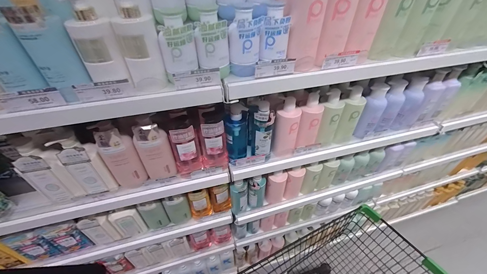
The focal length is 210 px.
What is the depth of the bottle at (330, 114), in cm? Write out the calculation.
Edges: (338, 88), (318, 143)
Physical size ≈ 19.7 cm
Size in pixels = √((338 − 318)² + (143 − 88)²) = 59 px
Distance = focal length × physical size / size in pixels = 210 × 19.7 / 59 = 70.1 cm
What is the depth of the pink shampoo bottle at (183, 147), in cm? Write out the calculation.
Edges: (177, 116), (193, 171)
Physical size ≈ 17.0 cm
Size in pixels = √((193 − 177)² + (171 − 116)²) = 57 px
Distance = focal length × physical size / size in pixels = 210 × 17.0 / 57 = 62.6 cm
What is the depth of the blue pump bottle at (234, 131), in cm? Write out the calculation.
Edges: (236, 102), (236, 159)
Physical size ≈ 17.8 cm
Size in pixels = 159 − 102 = 57 px
Distance = focal length × physical size / size in pixels = 210 × 17.8 / 57 = 65.6 cm
